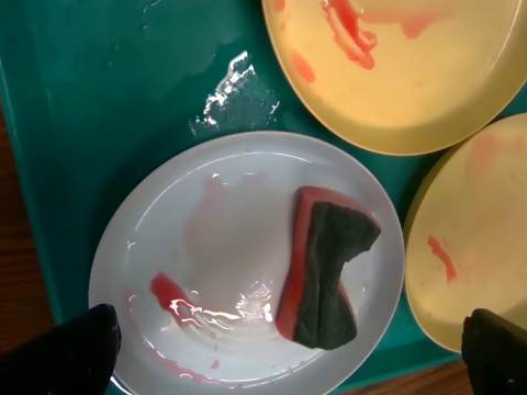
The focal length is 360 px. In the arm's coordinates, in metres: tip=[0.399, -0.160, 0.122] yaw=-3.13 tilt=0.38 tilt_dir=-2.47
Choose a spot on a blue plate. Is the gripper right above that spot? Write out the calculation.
Blue plate: at (215, 232)
Where the gripper would land: (228, 210)
Gap right in the picture ≈ -0.007 m
Gap up in the picture ≈ -0.013 m
Picture right, in the arm's axes = (cos(yaw), sin(yaw)) = (cos(-3.13), sin(-3.13)) = (-1.000, -0.012)
Picture up, in the arm's axes = (-sin(yaw), cos(yaw)) = (0.012, -1.000)
Move = gap right × picture right + gap up × picture up = -0.007 × (-1.000, -0.012) + (-0.013) × (0.012, -1.000) = (0.007, 0.013) m
Target = tip + move = (0.399, -0.160) + (0.007, 0.013) = (0.406, -0.147) m
Distance to move = √(0.007² + 0.013²) = 0.015 m
Lined up (within 0.02 m)? 0.015 < 0.02, so yes
